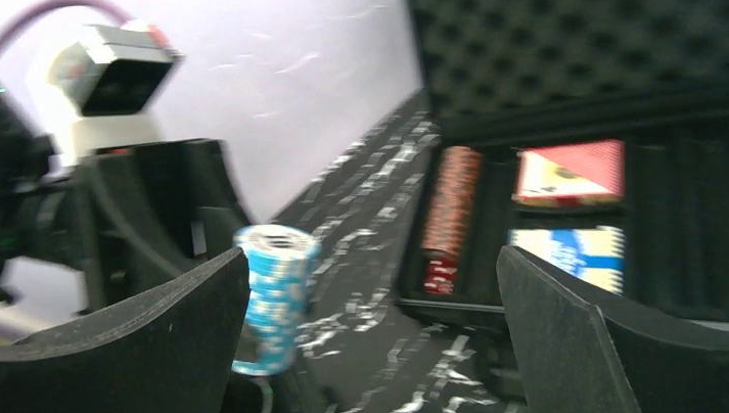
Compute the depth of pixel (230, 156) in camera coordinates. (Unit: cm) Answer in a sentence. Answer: It's about 66.5 centimetres away.
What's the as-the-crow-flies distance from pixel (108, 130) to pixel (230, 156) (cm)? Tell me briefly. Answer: roughly 43.4 centimetres
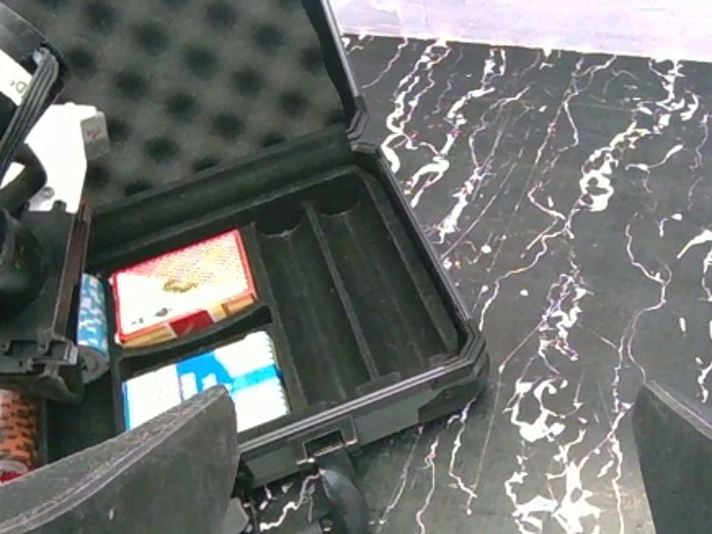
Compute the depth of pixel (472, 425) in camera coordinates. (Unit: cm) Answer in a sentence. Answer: It's about 40.5 centimetres away.
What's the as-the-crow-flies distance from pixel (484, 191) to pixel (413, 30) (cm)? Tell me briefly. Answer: roughly 24.8 centimetres
